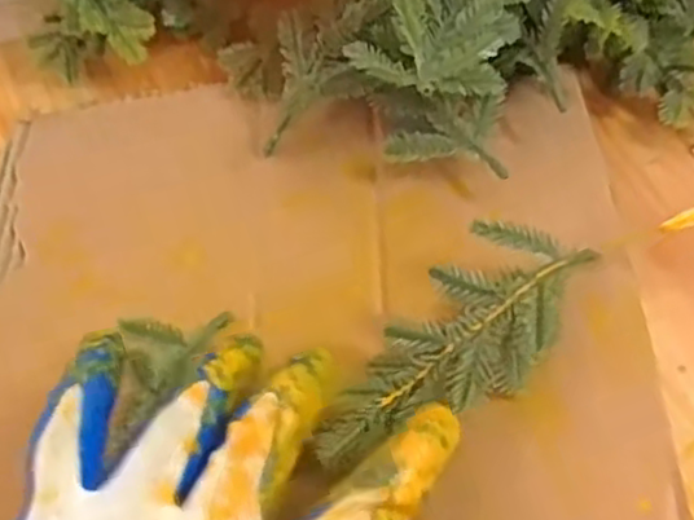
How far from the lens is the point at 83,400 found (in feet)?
0.884

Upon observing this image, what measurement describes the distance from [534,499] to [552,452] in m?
0.017

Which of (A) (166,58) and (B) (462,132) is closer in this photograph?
(B) (462,132)

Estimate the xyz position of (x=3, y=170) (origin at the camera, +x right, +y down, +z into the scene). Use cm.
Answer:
(-15.6, -4.1, 41.7)

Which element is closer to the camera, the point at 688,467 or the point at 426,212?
the point at 688,467

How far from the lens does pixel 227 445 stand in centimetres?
26.4

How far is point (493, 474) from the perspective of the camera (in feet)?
0.950

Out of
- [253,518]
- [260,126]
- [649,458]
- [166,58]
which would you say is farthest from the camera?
[166,58]

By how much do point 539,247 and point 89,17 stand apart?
243 mm

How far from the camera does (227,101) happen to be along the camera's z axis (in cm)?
41.4

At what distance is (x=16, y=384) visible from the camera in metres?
0.341

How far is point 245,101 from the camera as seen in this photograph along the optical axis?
411mm

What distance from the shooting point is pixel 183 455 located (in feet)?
0.856

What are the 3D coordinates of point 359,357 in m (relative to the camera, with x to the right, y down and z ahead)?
(0.004, 0.035, 0.326)

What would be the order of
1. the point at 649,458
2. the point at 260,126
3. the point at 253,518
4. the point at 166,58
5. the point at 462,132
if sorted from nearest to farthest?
the point at 253,518, the point at 649,458, the point at 462,132, the point at 260,126, the point at 166,58

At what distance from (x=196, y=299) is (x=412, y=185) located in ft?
0.325

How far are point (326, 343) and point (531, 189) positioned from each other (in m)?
0.102

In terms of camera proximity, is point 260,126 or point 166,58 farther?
point 166,58

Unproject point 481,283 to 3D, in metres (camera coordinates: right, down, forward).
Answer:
(0.046, 0.008, 0.305)

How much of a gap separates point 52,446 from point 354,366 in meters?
0.109

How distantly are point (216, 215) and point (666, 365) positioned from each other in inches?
7.50

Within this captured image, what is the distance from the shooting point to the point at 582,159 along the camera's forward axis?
0.363m

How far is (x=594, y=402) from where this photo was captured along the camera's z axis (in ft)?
0.961
